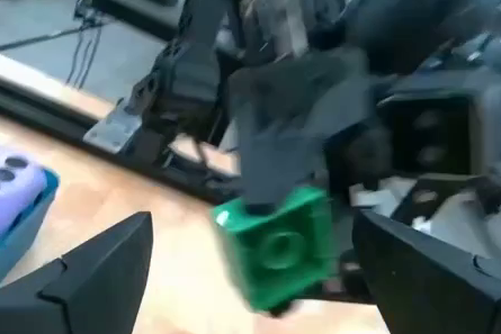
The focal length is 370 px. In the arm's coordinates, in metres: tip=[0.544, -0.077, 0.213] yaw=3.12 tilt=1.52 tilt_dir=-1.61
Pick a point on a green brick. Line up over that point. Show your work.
Green brick: pixel (277, 249)
Where the gripper would land: (236, 249)
Gap right in the image: about 0.015 m
Gap up in the image: about 0.005 m
Image right, in the arm's axes = (cos(yaw), sin(yaw)) = (cos(3.12), sin(3.12)) = (-1.000, 0.022)
Image up, in the arm's axes = (-sin(yaw), cos(yaw)) = (-0.022, -1.000)
Move = gap right * image right + gap up * image up = 0.015 * (-1.000, 0.022) + 0.005 * (-0.022, -1.000) = (-0.015, -0.005) m
New position = tip + move = (0.544, -0.077) + (-0.015, -0.005) = (0.529, -0.082) m
Distance to move = sqrt((-0.015)^2 + (-0.005)^2) = 0.016 m
Lined up to begin with (within 0.02 m)? 0.016 < 0.02, so yes
